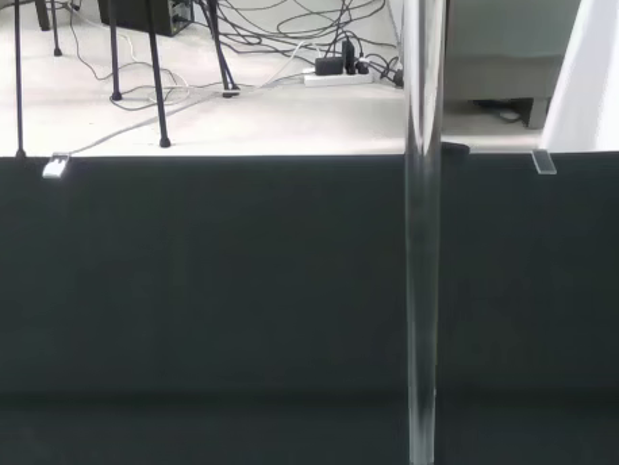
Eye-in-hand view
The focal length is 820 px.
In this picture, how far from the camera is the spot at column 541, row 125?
233.6 cm
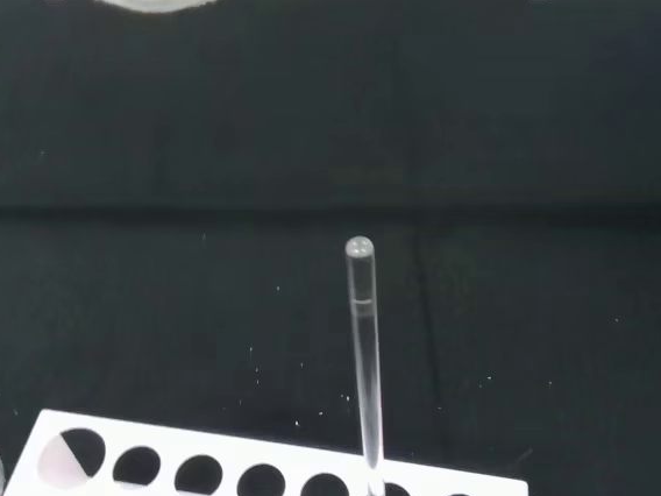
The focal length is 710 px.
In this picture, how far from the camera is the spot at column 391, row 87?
63.5 cm
